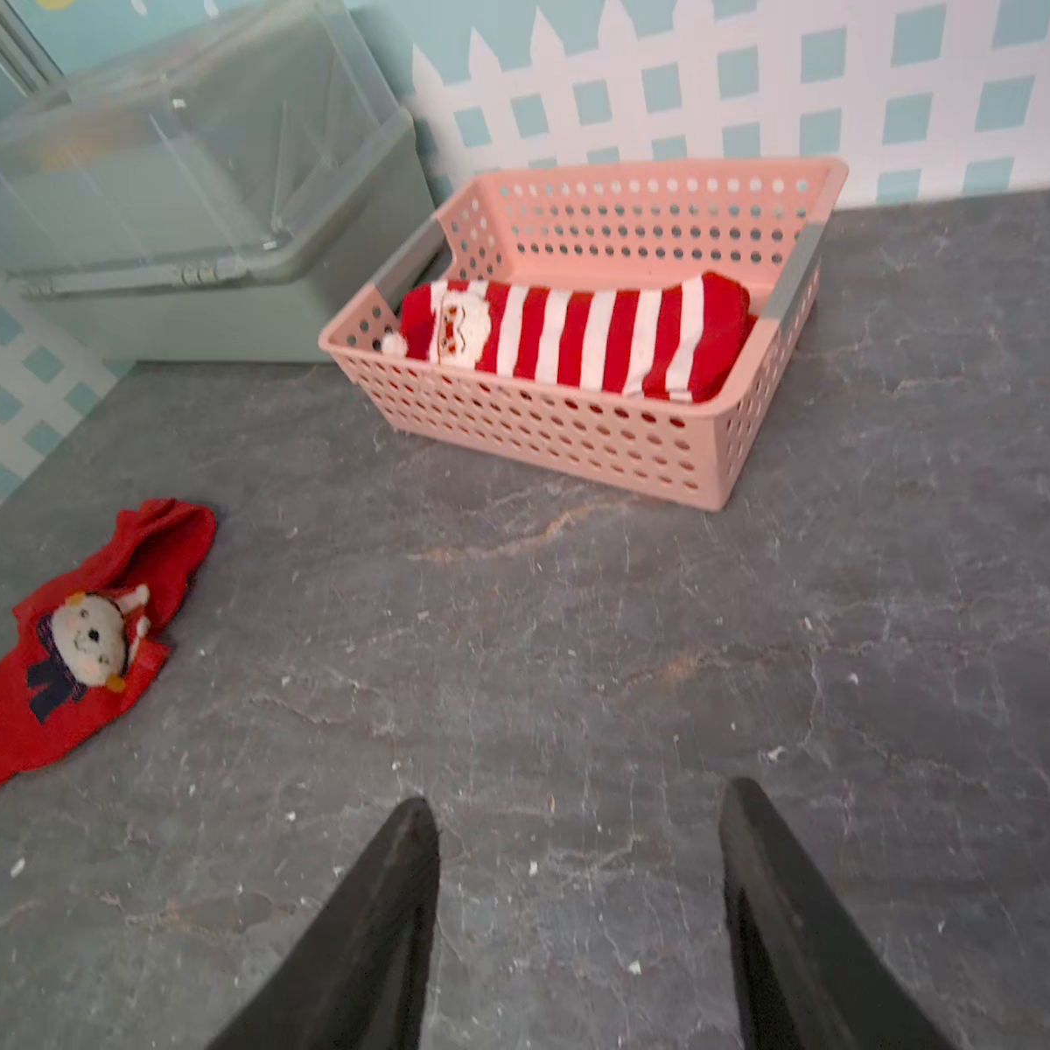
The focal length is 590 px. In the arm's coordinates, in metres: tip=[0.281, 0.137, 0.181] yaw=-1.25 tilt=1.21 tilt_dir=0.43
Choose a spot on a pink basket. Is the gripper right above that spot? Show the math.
Pink basket: pixel (560, 437)
Where the gripper would land: (696, 975)
Offset right in the picture: about -0.042 m
Offset up in the picture: about 0.234 m
Picture right, in the arm's axes = (cos(yaw), sin(yaw)) = (cos(-1.25), sin(-1.25)) = (0.315, -0.949)
Picture up, in the arm's axes = (-sin(yaw), cos(yaw)) = (0.949, 0.315)
Move = offset right * picture right + offset up * picture up = -0.042 * (0.315, -0.949) + 0.234 * (0.949, 0.315) = (0.209, 0.114) m
Goal = tip + move = (0.281, 0.137) + (0.209, 0.114) = (0.490, 0.251) m
Length of the move = sqrt(0.209^2 + 0.114^2) = 0.238 m
Lined up (within 0.02 m)? 0.238 >= 0.02, so no
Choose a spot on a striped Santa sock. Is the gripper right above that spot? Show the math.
Striped Santa sock: pixel (588, 338)
Where the gripper would land: (696, 975)
Offset right in the picture: about -0.021 m
Offset up in the picture: about 0.305 m
Picture right, in the arm's axes = (cos(yaw), sin(yaw)) = (cos(-1.25), sin(-1.25)) = (0.315, -0.949)
Picture up, in the arm's axes = (-sin(yaw), cos(yaw)) = (0.949, 0.315)
Move = offset right * picture right + offset up * picture up = -0.021 * (0.315, -0.949) + 0.305 * (0.949, 0.315) = (0.283, 0.116) m
Goal = tip + move = (0.281, 0.137) + (0.283, 0.116) = (0.564, 0.253) m
Length of the move = sqrt(0.283^2 + 0.116^2) = 0.306 m
Lined up (within 0.02 m)? 0.306 >= 0.02, so no
